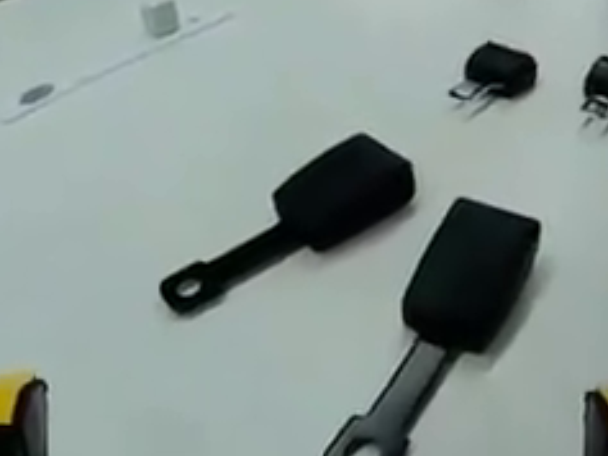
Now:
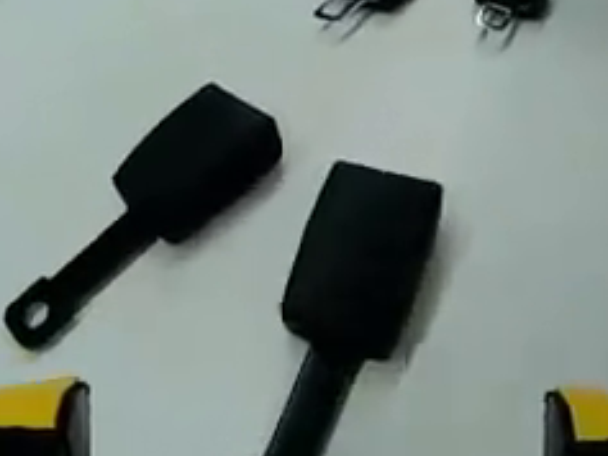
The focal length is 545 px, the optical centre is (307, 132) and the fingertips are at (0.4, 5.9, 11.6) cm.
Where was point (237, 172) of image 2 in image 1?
[377, 202]
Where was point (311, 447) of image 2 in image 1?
[409, 411]
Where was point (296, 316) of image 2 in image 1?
[411, 310]
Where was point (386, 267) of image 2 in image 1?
[490, 281]
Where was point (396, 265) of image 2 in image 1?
[498, 279]
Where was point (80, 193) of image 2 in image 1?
[239, 206]
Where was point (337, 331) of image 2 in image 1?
[442, 326]
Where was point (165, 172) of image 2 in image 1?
[317, 196]
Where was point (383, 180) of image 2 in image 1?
[494, 214]
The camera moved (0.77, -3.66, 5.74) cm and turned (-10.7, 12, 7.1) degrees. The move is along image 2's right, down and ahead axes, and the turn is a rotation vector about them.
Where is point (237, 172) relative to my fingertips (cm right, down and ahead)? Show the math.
Match in image 1: (377, 202)
Lens distortion: small
Corrected for the turn = (377, 202) rotated by (10.7, -12, -7.1) degrees = (264, 98)
Shift in y = 98 - 172 = -74 px
Pixels from centre = 98 - 132 = -34 px
Depth = (focal length × move down - pixels from centre × move ahead) / shift = (545 × (-3.66) - (-34) × 5.74) / (-74) = (-1994.7 - (-195.16)) / (-74) = -1799.54 / (-74) = 24.3 cm
Right of the camera = (x - centre x) × depth / focal length = (237 - 307) × 24.3 / 545 = -3.1 cm
Down from the camera = (y - centre y) × depth / focal length = (172 - 132) × 24.3 / 545 = 1.8 cm
From the fingertips = (right, down, depth) - fingertips = (-3.1, 1.8, 24.3) - (0.4, 5.9, 11.6) = (-3.5, -4.1, 12.7) cm
Would the fingertips close on that exact spot? no
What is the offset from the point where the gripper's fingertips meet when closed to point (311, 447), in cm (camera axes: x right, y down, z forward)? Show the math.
Match in image 1: (409, 411)
Lens distortion: significant, but it mostly cancels in the depth
Corrected for the turn = (409, 411) rotated by (10.7, -12, -7.1) degrees = (315, 282)
Shift in y = 282 - 447 = -165 px
Pixels from centre = 282 - 132 = 150 px
Depth = (focal length × move down - pixels from centre × move ahead) / shift = (545 × (-3.66) - 150 × 5.74) / (-165) = (-1994.7 - 861) / (-165) = -2855.7 / (-165) = 17.3 cm
Right of the camera ≈ 0.1 cm
Down from the camera ≈ 11.4 cm
From the fingertips = (right, down, depth) - fingertips = (0.1, 11.4, 17.3) - (0.4, 5.9, 11.6) = (-0.3, 5.5, 5.7) cm
Would the fingertips close on that exact spot? no
